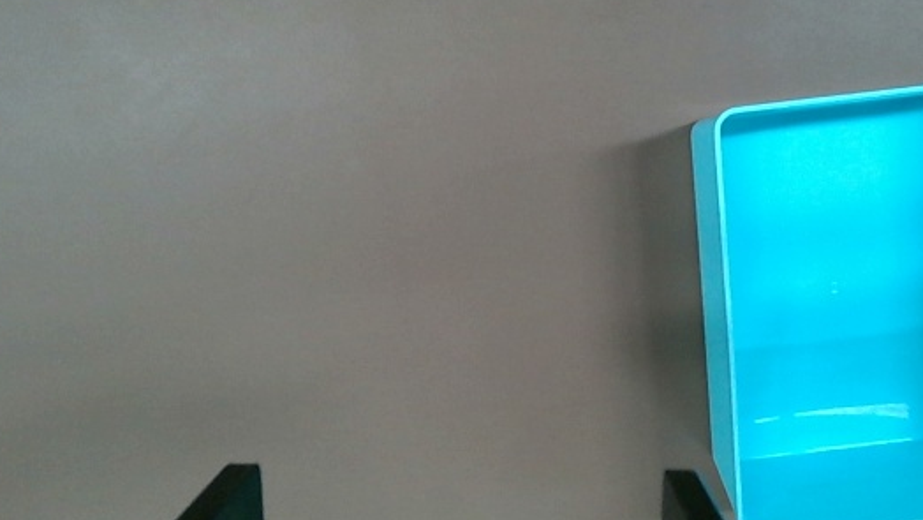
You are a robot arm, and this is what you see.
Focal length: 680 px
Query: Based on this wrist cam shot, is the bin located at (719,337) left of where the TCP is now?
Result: no
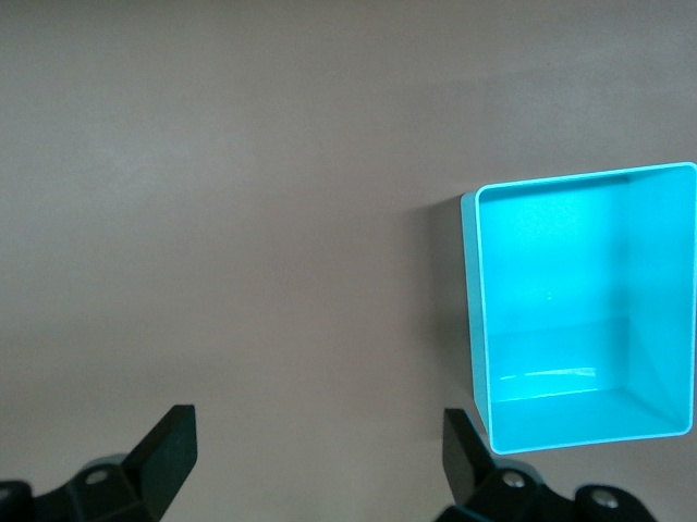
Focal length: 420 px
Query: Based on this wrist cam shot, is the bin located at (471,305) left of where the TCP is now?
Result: no
